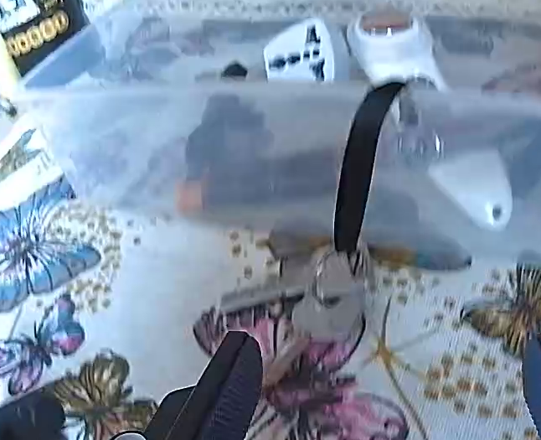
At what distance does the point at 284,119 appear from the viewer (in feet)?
0.527

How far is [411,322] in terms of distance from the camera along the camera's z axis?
16.6 centimetres

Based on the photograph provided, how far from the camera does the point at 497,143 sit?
0.443 ft

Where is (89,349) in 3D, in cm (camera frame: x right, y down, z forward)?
(-7.4, 5.0, 19.4)

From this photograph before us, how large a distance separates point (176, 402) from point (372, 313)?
3.78 inches

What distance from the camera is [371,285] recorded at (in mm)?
180

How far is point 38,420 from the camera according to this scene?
12.8 cm

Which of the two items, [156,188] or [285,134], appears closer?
[285,134]

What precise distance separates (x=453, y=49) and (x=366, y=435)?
0.234 metres

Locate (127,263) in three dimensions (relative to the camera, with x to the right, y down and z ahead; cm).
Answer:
(-6.4, 1.9, 22.3)

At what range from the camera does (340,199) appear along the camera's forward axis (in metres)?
0.154

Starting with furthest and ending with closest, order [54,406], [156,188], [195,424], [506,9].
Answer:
[506,9]
[156,188]
[54,406]
[195,424]

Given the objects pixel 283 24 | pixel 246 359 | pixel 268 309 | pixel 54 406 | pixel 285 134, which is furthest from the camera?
pixel 283 24

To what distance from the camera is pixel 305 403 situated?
15.6cm

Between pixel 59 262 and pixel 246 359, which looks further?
pixel 59 262

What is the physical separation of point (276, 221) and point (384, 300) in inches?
2.16

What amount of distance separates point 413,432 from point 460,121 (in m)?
0.091

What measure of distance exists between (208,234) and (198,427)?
14.0 centimetres

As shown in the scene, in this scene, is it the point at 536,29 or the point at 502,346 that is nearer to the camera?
the point at 502,346

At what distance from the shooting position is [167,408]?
0.297 ft

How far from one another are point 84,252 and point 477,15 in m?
0.285

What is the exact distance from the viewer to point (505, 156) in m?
0.137

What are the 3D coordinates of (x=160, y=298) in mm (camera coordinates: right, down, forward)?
(-45, 31, 204)
